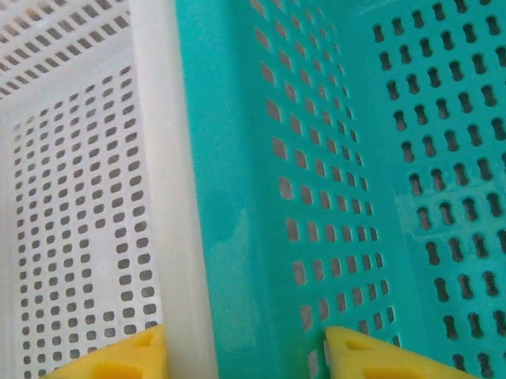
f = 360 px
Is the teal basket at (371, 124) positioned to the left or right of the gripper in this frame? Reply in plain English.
right
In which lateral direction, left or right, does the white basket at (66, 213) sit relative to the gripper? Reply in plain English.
Easy: left.
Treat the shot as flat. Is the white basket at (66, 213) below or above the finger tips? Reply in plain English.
In the shot, the white basket at (66, 213) is above the finger tips.
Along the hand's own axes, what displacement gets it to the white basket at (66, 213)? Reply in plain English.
Go 138 millimeters left, 44 millimeters down and 161 millimeters forward.
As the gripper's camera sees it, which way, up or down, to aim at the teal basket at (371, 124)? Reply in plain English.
Up from the camera's view.
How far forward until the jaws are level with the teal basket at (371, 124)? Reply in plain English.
115 millimeters ahead.
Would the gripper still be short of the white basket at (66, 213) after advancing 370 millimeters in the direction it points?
No.
